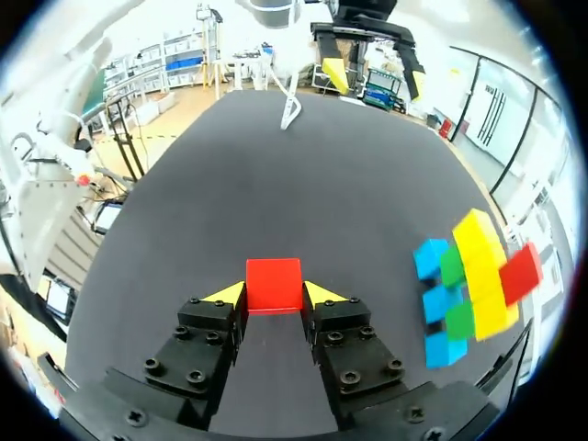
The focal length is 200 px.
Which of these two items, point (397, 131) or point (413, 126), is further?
point (413, 126)

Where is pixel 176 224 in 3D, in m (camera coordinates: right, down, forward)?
(-0.102, 0.011, 0.170)

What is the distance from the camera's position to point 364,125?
361 millimetres

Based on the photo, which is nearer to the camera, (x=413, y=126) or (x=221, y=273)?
(x=221, y=273)

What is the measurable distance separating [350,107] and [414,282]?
449mm

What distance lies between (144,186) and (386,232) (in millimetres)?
289

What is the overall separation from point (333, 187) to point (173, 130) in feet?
7.581

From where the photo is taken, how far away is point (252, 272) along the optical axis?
0.102 metres

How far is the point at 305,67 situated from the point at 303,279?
3.990m

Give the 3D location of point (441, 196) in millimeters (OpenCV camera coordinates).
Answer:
(262, -29, 237)

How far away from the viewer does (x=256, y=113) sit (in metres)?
0.347

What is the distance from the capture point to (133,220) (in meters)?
0.167

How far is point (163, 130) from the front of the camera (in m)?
1.888

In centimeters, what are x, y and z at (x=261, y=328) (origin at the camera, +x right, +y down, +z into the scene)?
(-1.4, 8.1, 12.0)

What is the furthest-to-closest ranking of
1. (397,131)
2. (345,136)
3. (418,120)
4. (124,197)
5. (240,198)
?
(418,120) → (124,197) → (397,131) → (345,136) → (240,198)

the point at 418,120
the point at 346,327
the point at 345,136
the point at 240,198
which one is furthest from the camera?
the point at 418,120

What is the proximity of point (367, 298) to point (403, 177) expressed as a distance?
205mm

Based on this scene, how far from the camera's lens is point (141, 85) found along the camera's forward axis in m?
2.748

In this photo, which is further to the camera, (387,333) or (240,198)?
(240,198)

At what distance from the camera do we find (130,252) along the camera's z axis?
14.4 cm

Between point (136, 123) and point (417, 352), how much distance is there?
10.737 feet

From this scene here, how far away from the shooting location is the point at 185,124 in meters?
1.961

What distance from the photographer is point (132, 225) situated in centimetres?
16.3
